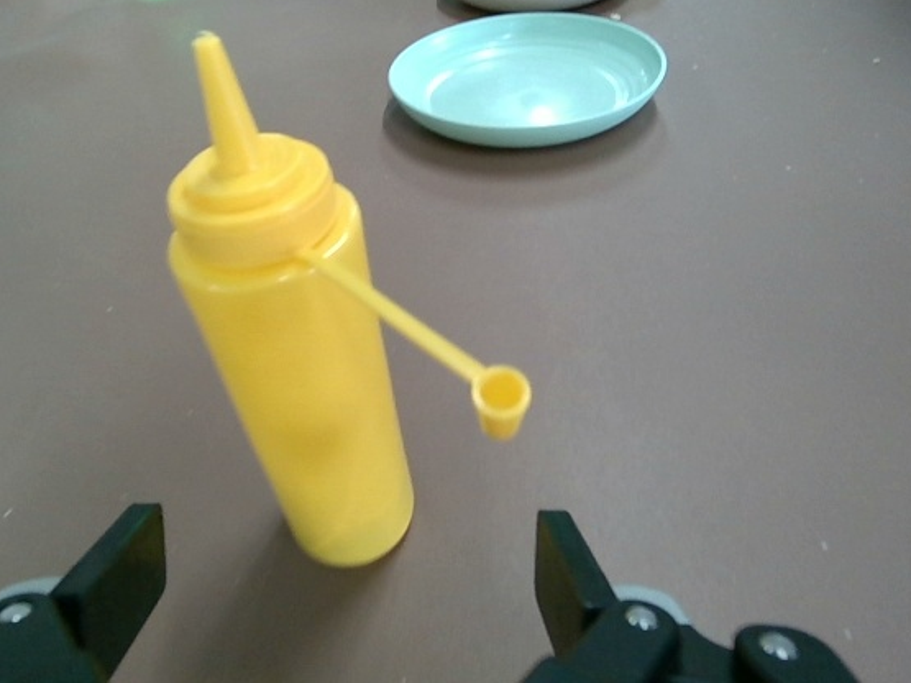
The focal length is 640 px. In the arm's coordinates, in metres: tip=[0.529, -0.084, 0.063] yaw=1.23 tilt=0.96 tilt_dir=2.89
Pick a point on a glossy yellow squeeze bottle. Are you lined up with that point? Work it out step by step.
Glossy yellow squeeze bottle: at (292, 345)
Going straight down, the gripper lands at: (393, 626)
Gap right in the image: about -0.007 m
Gap up in the image: about 0.019 m
Image right, in the arm's axes = (cos(yaw), sin(yaw)) = (cos(1.23), sin(1.23)) = (0.334, 0.942)
Image up, in the arm's axes = (-sin(yaw), cos(yaw)) = (-0.942, 0.334)
Move = gap right * image right + gap up * image up = -0.007 * (0.334, 0.942) + 0.019 * (-0.942, 0.334) = (-0.020, 0.000) m
Target = tip + move = (0.529, -0.084) + (-0.020, 0.000) = (0.509, -0.084) m
Length of the move = sqrt((-0.020)^2 + 0.000^2) = 0.02000 m
Lined up (within 0.02 m)? 0.02000 >= 0.02, so no
